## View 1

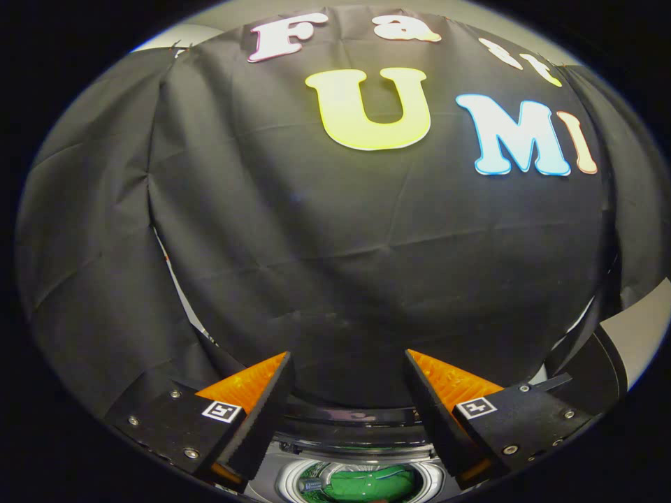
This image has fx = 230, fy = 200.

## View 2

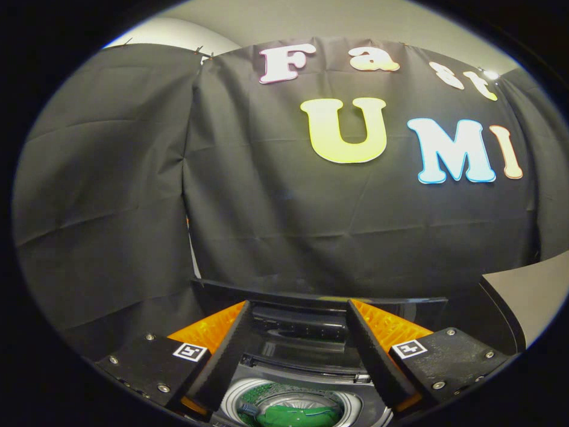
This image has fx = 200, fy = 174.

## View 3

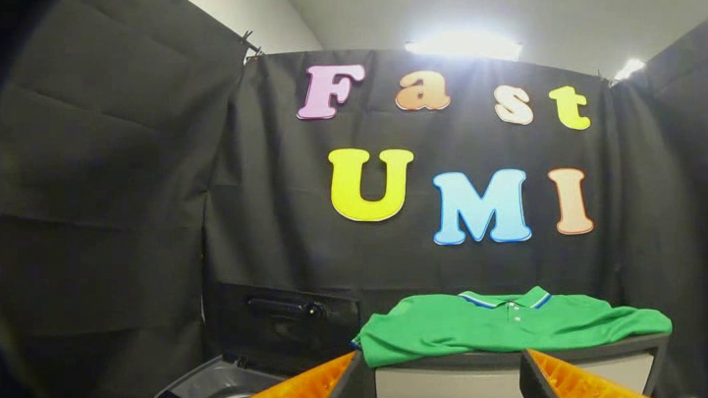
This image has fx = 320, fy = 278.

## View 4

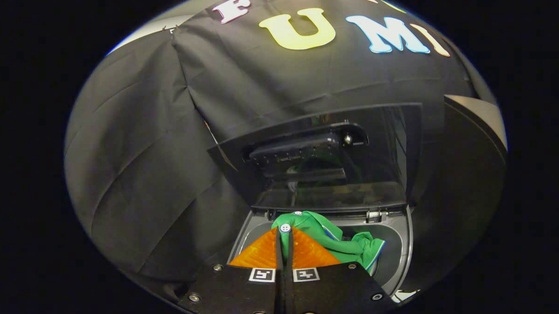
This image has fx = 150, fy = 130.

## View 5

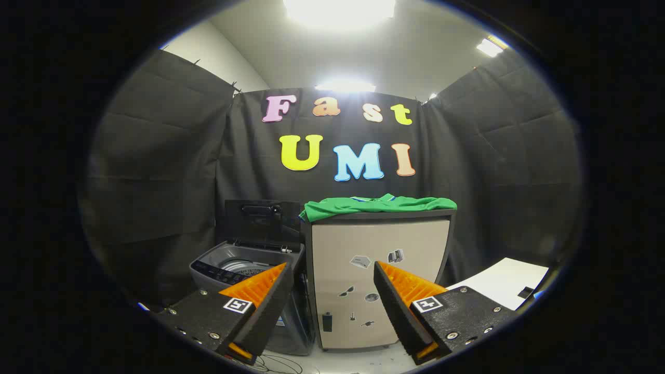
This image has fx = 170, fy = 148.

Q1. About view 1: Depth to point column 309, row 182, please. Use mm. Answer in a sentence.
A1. It's about 521 mm away.

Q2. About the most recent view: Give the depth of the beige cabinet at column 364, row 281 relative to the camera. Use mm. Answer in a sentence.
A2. The camera is 391 mm from the beige cabinet at column 364, row 281.

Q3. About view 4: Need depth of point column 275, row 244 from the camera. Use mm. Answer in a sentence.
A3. The depth is 104 mm.

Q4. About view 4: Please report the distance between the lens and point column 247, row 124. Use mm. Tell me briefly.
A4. Around 692 mm.

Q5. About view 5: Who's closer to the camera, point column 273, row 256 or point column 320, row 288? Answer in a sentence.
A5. Point column 320, row 288 is closer to the camera.

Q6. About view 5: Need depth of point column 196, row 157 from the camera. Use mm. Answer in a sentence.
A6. The camera is 826 mm from point column 196, row 157.

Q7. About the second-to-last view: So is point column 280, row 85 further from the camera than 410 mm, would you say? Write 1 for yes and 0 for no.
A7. 1

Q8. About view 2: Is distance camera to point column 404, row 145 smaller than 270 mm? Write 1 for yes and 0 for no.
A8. 0

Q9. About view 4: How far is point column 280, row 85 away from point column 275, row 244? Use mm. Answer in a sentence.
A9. It's about 660 mm.

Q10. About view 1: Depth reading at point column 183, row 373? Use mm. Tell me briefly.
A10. Looks like 439 mm.

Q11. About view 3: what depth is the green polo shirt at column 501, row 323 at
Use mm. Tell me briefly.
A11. Around 338 mm.

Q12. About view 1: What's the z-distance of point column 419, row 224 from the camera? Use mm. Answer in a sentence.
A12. It's roughly 544 mm from the lens.

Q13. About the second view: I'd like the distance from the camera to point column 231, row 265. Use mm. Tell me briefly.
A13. Close to 677 mm.

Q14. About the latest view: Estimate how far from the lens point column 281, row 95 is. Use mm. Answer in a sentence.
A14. It's roughly 1259 mm from the lens.

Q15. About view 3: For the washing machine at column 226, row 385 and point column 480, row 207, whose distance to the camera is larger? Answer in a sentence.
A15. Point column 480, row 207 is further.

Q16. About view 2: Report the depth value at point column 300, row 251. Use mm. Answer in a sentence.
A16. It's about 674 mm away.

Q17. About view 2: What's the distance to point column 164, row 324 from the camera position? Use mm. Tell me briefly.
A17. Looks like 490 mm.

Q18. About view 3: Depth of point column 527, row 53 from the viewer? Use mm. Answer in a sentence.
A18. The camera is 2487 mm from point column 527, row 53.

